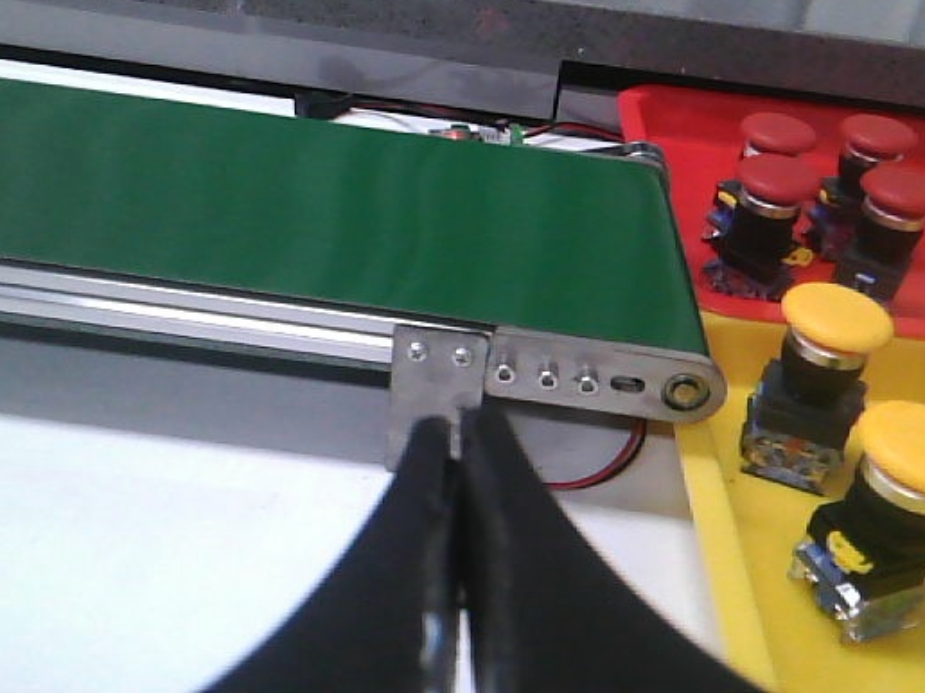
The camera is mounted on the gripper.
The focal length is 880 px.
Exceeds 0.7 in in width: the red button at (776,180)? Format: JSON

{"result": true}

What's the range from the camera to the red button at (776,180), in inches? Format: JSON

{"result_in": 16}

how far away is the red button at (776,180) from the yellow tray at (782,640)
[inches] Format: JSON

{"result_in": 8}

